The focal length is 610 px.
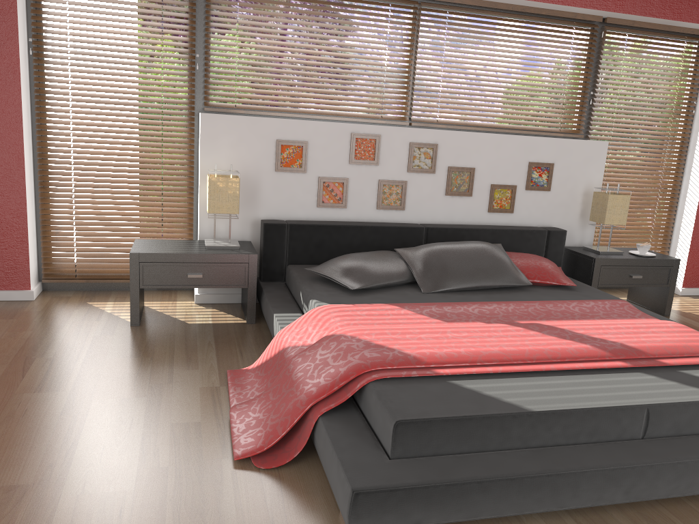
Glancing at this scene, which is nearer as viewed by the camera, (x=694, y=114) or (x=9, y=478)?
(x=9, y=478)

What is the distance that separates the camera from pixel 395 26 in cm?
418

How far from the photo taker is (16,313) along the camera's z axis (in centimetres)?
349

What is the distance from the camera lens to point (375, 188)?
13.3 feet

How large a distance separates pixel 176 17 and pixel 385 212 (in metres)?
1.82

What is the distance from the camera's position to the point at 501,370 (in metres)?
2.25

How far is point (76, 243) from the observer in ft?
12.9

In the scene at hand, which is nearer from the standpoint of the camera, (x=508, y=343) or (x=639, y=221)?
(x=508, y=343)

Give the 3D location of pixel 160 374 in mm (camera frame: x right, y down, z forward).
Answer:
(-877, 520, 2802)

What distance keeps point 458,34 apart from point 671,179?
7.22ft

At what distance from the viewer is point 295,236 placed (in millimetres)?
3793

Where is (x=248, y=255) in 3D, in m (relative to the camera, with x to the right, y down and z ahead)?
(-0.58, -0.04, 3.49)

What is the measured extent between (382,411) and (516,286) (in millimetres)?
1836

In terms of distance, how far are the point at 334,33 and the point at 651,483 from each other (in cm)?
323

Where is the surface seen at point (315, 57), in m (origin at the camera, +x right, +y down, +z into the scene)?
(-0.23, -1.36, 4.04)

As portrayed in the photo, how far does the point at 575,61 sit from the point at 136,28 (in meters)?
3.14

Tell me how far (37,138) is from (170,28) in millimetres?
1070

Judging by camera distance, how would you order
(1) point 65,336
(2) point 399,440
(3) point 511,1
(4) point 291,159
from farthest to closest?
(3) point 511,1, (4) point 291,159, (1) point 65,336, (2) point 399,440

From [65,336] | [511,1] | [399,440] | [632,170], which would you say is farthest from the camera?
[632,170]

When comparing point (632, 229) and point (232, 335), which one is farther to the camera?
point (632, 229)

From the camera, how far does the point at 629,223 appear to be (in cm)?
496

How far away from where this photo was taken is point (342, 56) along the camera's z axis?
407cm

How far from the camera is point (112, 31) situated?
370 cm
